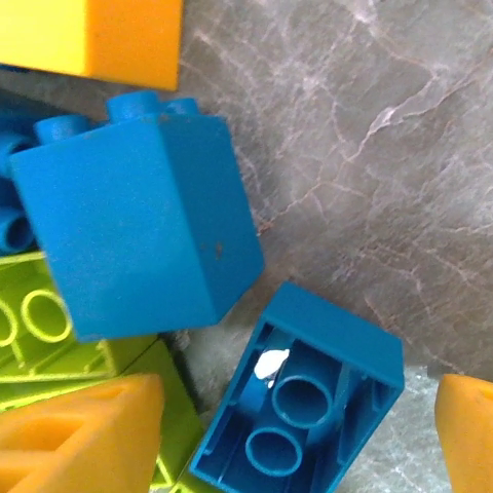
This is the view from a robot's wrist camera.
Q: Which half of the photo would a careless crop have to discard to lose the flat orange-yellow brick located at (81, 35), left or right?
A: left
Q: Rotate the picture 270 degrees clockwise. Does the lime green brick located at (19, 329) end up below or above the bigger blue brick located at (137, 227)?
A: below
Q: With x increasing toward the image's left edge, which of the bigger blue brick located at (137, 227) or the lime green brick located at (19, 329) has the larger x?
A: the lime green brick
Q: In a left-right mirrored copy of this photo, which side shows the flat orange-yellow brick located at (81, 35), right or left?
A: right
